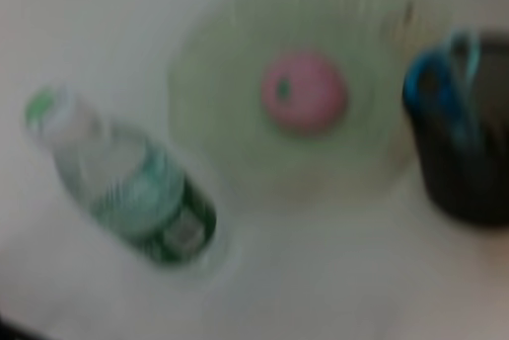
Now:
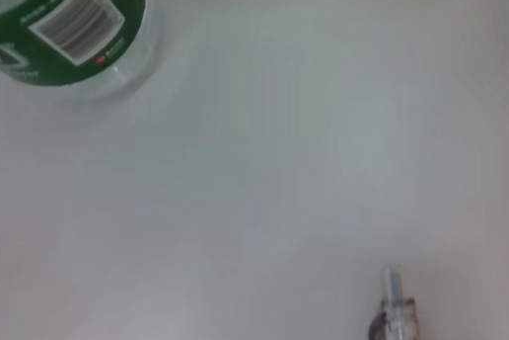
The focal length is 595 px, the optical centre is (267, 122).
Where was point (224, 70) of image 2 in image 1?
[261, 251]
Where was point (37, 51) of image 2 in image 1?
[166, 244]
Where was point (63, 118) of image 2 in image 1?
[178, 285]
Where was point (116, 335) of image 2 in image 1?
out of view
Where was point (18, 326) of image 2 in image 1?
out of view
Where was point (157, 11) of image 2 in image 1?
[225, 222]
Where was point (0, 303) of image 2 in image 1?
out of view
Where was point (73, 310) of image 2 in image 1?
out of view
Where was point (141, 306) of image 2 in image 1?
out of view
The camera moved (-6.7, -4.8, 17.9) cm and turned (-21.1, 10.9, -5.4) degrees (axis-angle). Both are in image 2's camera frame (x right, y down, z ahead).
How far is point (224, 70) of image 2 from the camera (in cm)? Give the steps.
Match in image 1: (261, 251)
Lens distortion: small
Corrected for the turn = (261, 251) rotated by (21.1, -10.9, 5.4) degrees = (144, 23)
Parallax in x = 144 - 224 = -80 px
Pixels from centre = 144 - 267 = -123 px
Depth = (focal length * move right - pixels from centre * move ahead) / parallax = (595 * (-6.7) - (-123) * 17.9) / (-80) = (-3986.5 - (-2201.7)) / (-80) = -1784.8 / (-80) = 22.3 cm
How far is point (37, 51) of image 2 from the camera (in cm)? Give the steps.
Match in image 1: (166, 244)
Lens distortion: small
Corrected for the turn = (166, 244) rotated by (21.1, -10.9, 5.4) degrees = (43, 6)
Parallax in y = 6 - 51 = -45 px
Pixels from centre = 6 - 122 = -116 px
Depth = (focal length * move down - pixels from centre * move ahead) / parallax = (595 * (-4.8) - (-116) * 17.9) / (-45) = (-2856 - (-2076.4)) / (-45) = -779.6 / (-45) = 17.3 cm
